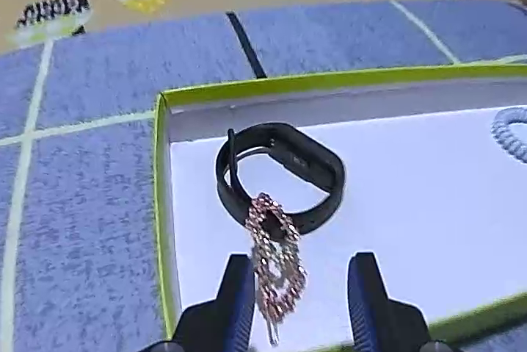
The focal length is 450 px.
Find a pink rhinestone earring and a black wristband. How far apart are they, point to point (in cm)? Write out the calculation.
Pink rhinestone earring: pixel (280, 270), depth ≈ 17.2 cm
Black wristband: pixel (284, 175), depth ≈ 23.2 cm
Offset across the image ≈ 3.4 cm
Depth offset = 23.2 − 17.2 = 6.0 cm
Distance = √(offset across the image² + depth offset²) = √(3.4² + 6.0²) = 6.9 cm
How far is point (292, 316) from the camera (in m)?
0.172
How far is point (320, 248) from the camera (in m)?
0.199
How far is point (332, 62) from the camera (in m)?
0.320
